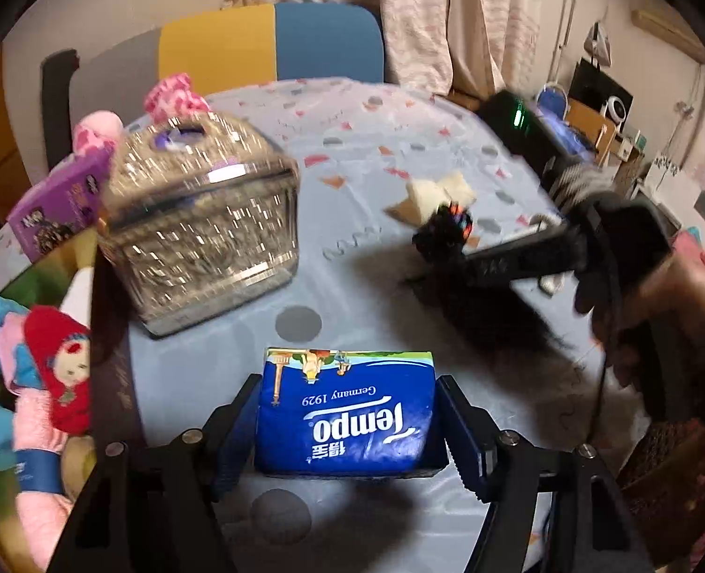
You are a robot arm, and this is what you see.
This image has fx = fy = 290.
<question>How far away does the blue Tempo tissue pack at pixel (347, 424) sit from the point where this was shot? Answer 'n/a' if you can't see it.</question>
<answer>9.6 cm</answer>
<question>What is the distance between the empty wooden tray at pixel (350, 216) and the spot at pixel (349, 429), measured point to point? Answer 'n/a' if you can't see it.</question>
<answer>n/a</answer>
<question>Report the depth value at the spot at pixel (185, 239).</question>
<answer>13.1 cm</answer>
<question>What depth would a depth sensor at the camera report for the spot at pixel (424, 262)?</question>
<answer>24.2 cm</answer>
